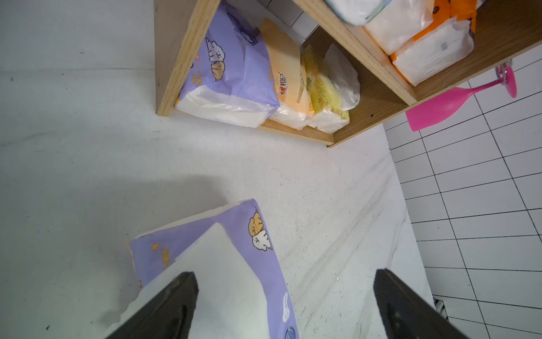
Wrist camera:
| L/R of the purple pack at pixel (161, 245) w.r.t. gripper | left |
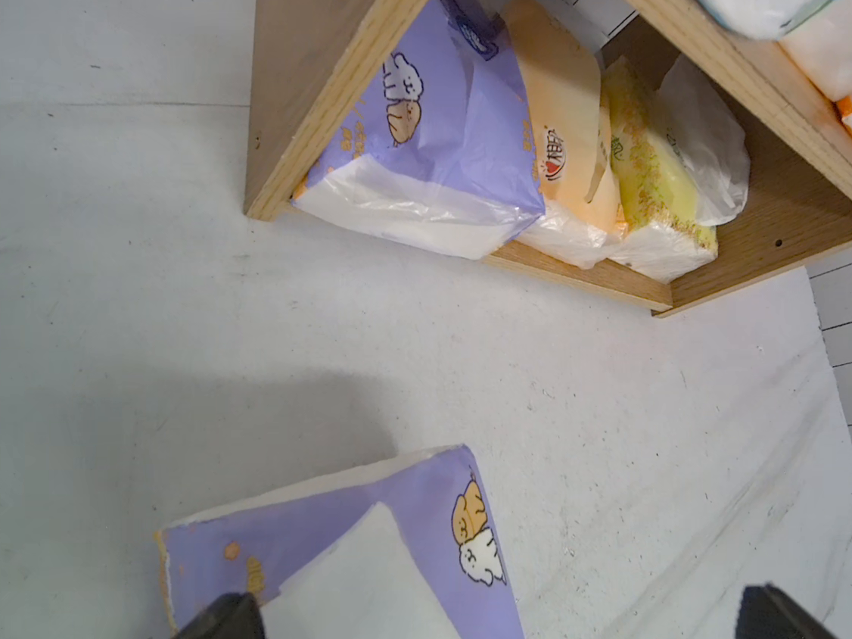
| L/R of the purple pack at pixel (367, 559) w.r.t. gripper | left |
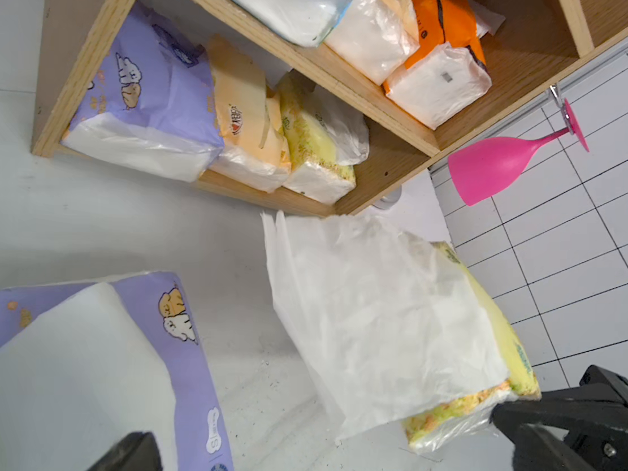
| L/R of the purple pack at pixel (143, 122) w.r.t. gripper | left |
